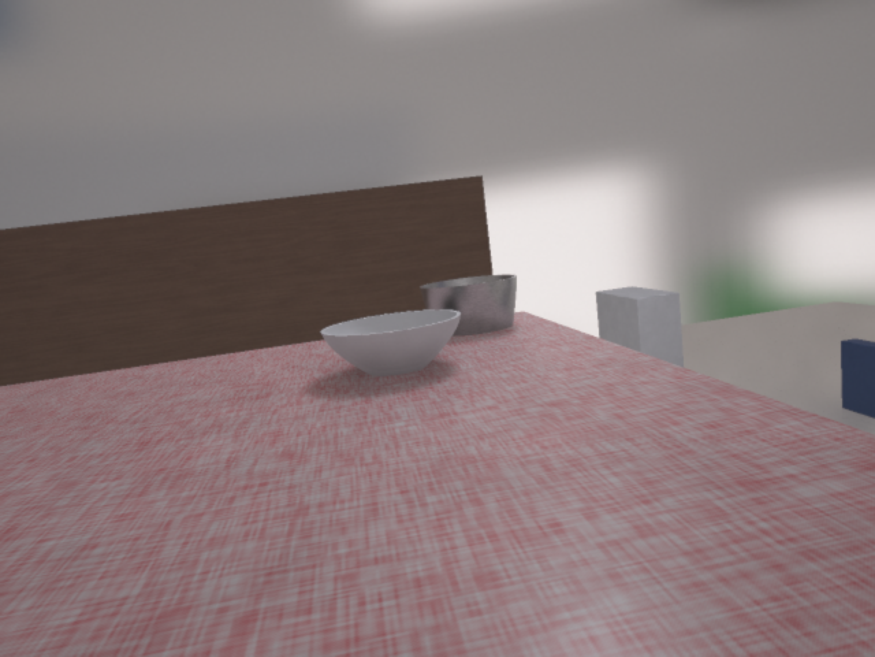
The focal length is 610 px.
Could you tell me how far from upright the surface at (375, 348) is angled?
around 34°
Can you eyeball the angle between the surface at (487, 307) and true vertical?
around 11°
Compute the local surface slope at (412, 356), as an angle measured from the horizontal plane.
around 46°
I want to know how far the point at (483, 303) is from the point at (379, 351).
around 23.9 centimeters
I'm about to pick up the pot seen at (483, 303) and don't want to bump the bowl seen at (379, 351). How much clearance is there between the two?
around 9.0 centimeters
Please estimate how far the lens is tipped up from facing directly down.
around 81°
